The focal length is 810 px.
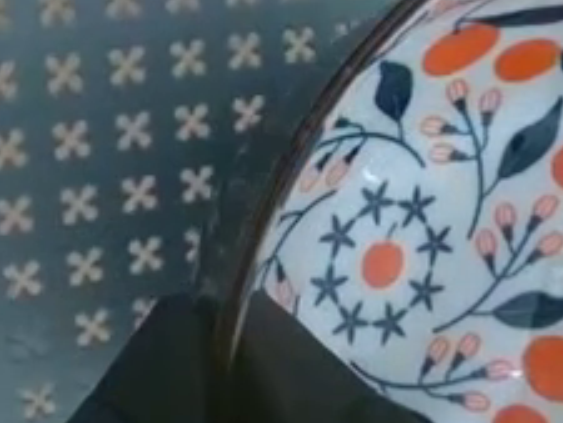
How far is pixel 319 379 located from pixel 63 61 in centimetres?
7.8

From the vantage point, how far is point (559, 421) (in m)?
0.154

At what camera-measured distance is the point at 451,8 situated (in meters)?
0.128

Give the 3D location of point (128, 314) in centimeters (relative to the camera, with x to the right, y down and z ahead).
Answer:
(-2.8, 1.9, 14.7)

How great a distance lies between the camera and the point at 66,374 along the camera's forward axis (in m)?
0.143

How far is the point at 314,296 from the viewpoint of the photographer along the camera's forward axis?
0.135m

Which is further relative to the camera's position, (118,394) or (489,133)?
(489,133)

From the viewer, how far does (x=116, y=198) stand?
14.2cm

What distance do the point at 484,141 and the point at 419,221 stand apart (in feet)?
0.058

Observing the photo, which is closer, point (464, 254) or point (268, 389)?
point (268, 389)

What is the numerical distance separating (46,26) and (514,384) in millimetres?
103

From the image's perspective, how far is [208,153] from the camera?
0.150 m

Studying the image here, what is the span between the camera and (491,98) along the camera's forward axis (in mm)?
145

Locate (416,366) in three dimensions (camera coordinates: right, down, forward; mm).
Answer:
(22, 27, 148)

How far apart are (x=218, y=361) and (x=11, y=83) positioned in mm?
68

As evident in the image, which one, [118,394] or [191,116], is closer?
[118,394]

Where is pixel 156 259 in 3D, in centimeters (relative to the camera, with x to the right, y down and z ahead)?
(-2.3, 0.9, 14.8)

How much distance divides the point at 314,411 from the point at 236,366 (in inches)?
0.52

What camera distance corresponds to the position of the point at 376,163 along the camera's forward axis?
0.451ft

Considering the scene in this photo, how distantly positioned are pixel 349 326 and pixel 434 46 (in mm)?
48

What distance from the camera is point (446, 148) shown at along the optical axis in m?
0.144
